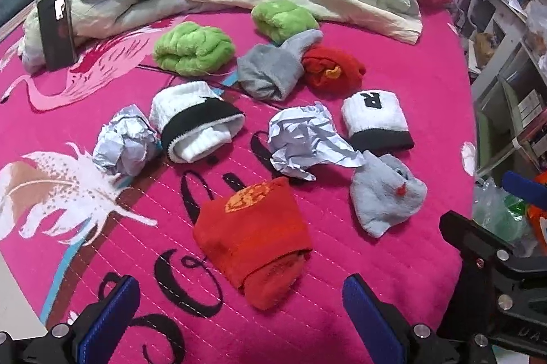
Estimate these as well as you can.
- Reading the scene right to left like a line of text, which comes first, the grey sock at <385, 193> or the red sock at <267, 285>?
- The grey sock
- To increase the gap between the grey sock at <385, 193> and the red sock at <267, 285> by moving only the grey sock at <385, 193>, do I sweep it left or right in the image?
- Right
- If you read the image row by row starting at the bottom edge, which of the red sock at <267, 285> or the grey sock at <385, 193> comes up first?
- The red sock
